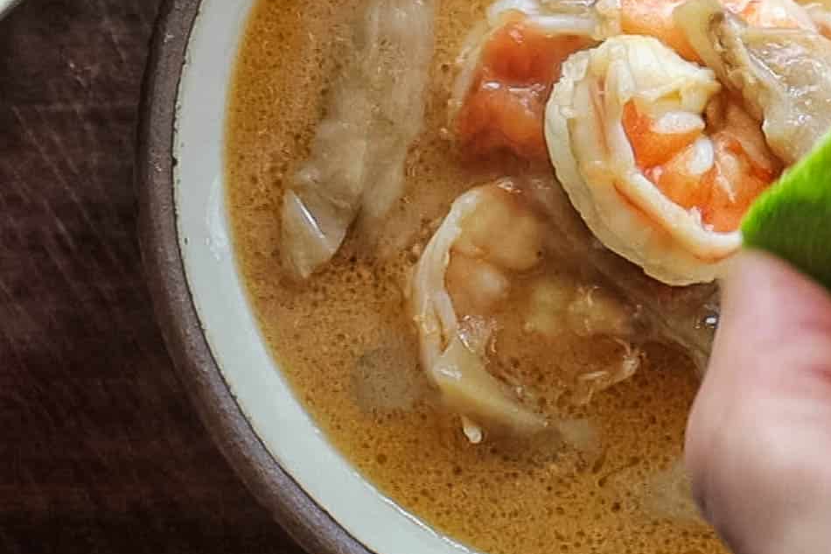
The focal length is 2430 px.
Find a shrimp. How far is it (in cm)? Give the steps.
Location: (513, 319)
Opposite edges: (452, 204), (567, 408)
Size in the image = √((567 − 452)² + (408 − 204)²) = 234 px
Physical size ≈ 3.7 cm
Depth = focal length × physical size ÷ size in the image = 2430 × 3.7 ÷ 234 = 38.4 cm
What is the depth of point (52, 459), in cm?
42.4
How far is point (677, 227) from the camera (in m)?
0.359
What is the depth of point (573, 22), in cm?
38.5
